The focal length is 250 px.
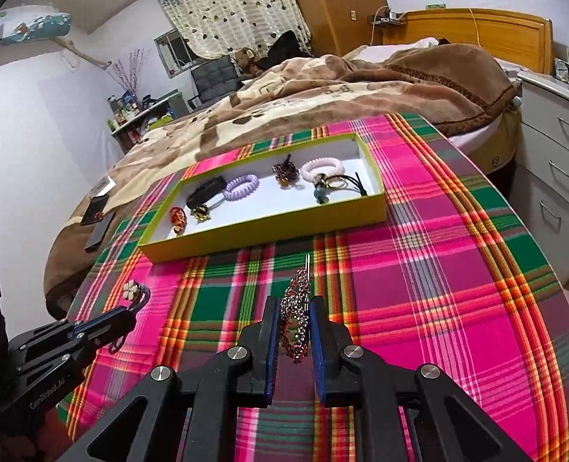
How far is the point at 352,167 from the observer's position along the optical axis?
0.300m

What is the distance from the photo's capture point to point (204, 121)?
3.439 ft

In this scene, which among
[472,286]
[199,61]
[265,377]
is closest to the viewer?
[265,377]

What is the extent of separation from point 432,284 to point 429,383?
0.120 meters

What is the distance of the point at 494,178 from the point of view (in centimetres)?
60.5

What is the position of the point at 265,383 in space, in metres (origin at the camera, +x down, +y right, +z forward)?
(0.047, -0.006, 0.067)

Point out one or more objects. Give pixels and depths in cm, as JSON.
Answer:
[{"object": "rhinestone heart pin", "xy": [297, 314], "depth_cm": 12.0}, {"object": "shallow yellow-green box", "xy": [260, 235], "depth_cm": 23.8}]

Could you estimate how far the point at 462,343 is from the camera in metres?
0.118

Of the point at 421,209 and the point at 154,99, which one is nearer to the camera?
the point at 421,209

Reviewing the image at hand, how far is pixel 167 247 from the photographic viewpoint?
0.849 feet

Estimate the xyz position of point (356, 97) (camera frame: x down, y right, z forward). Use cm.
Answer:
(-43.7, 23.2, 71.0)

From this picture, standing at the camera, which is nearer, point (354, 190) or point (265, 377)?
point (265, 377)

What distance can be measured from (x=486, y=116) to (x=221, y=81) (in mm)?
2393

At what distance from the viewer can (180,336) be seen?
192 millimetres

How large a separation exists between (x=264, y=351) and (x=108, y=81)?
3172 mm

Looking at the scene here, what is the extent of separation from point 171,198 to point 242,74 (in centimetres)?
241.1

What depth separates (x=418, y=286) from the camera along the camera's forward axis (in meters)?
0.161

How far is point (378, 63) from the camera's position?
3.299ft
